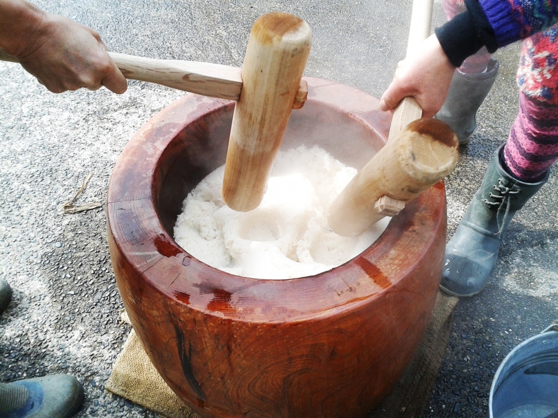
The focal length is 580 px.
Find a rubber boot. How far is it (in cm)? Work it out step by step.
Location: (483, 229)
Opposite edges: (452, 295), (502, 145)
Span in the image = sqrt((502 - 452)^2 + (295 - 145)^2) = 158 px
Actual span: about 27.0 cm
Distance = focal length * actual span / span in the image = 580 * 27.0 / 158 = 99.1 cm
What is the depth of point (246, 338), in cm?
59.3
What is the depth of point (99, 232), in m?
1.099
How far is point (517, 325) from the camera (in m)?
0.951
